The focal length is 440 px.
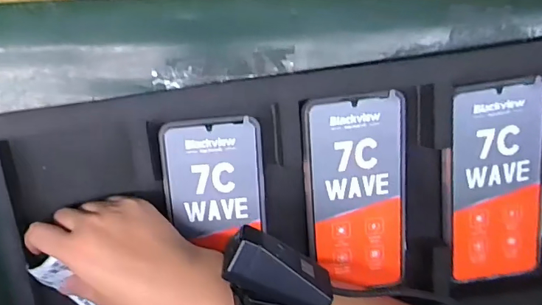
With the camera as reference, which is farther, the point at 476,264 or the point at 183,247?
the point at 476,264

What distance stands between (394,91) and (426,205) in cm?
10.0

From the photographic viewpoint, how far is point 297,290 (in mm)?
270

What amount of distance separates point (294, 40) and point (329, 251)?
0.175m

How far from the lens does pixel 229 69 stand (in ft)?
1.190

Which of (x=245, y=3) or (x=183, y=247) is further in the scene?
(x=245, y=3)

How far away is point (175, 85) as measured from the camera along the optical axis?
36.0 cm

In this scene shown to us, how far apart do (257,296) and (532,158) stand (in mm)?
254

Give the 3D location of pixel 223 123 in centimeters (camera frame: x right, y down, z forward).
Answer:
(-3.8, -2.2, 34.3)

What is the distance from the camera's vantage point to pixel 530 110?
38.2cm

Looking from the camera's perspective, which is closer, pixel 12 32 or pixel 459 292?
pixel 12 32

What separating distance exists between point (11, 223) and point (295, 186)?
0.752 ft

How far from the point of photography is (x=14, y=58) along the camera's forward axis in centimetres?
33.4

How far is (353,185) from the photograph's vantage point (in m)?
0.370

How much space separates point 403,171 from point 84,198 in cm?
25.9

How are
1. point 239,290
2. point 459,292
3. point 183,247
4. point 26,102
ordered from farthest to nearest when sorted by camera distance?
point 459,292
point 26,102
point 183,247
point 239,290

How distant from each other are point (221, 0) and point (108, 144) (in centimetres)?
14.6

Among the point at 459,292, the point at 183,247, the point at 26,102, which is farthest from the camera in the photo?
the point at 459,292

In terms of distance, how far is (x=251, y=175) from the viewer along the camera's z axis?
0.354 metres

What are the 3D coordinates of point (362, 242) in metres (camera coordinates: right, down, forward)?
(0.073, 0.076, 0.380)

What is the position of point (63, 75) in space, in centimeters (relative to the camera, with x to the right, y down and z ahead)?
(-16.8, -6.2, 34.1)

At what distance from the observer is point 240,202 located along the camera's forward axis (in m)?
0.357

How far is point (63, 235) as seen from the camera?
0.297 m
